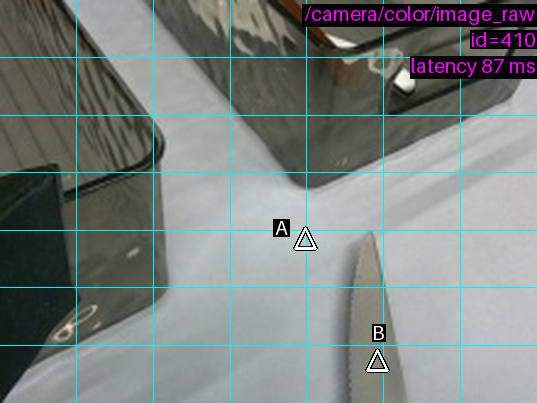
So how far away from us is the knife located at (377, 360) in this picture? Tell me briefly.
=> Maybe 188 mm.
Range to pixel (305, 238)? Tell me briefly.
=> 224 mm from the camera.
